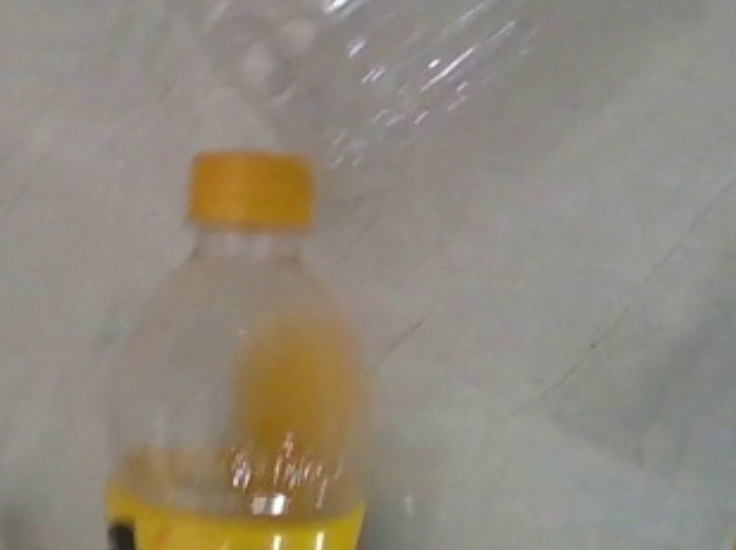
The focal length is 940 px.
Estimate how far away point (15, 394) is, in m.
0.308
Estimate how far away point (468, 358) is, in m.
0.234
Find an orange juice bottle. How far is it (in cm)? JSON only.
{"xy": [234, 503], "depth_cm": 20.1}
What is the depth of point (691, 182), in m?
0.210
